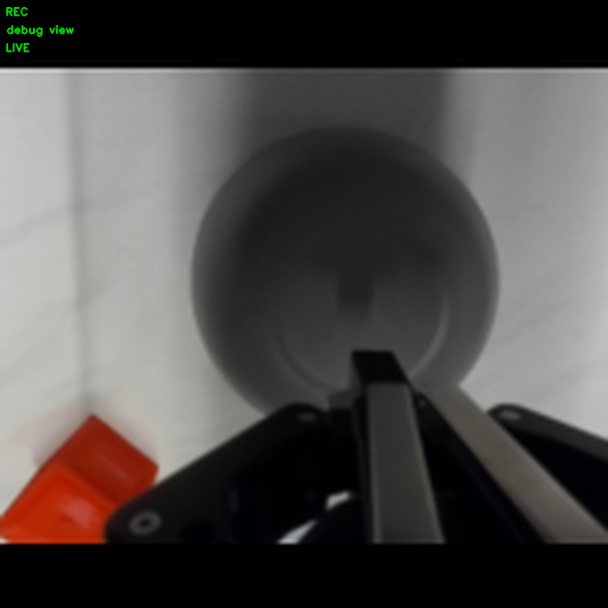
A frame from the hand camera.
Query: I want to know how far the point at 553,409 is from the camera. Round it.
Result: 31 centimetres
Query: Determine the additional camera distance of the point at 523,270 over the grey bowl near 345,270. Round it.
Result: 7 centimetres
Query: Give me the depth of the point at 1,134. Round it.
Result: 24 centimetres
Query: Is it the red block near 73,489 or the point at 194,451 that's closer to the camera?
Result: The red block near 73,489
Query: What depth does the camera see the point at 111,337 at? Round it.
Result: 27 centimetres
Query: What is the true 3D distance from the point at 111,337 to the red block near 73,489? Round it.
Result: 9 centimetres
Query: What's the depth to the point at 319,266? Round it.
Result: 21 centimetres
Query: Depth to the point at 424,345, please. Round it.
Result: 22 centimetres
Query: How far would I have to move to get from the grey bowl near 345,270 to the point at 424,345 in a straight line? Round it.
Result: 5 centimetres
